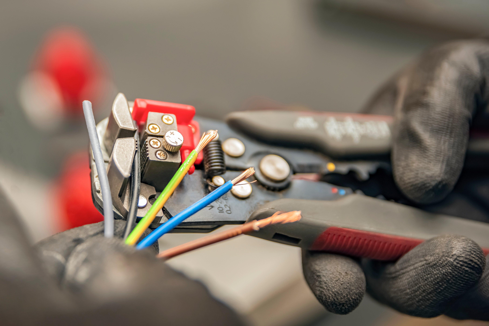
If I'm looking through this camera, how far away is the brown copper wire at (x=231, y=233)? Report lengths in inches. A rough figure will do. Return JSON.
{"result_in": 6}
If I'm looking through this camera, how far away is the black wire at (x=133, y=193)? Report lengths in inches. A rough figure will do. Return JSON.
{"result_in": 6}
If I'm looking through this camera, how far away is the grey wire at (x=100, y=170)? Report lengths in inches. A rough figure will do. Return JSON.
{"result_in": 6}
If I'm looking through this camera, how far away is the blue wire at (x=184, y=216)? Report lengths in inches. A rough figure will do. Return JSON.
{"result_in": 6}
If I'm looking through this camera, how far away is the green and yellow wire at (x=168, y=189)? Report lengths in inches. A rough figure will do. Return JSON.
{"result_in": 6}
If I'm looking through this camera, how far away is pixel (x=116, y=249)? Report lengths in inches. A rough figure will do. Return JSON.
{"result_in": 5}
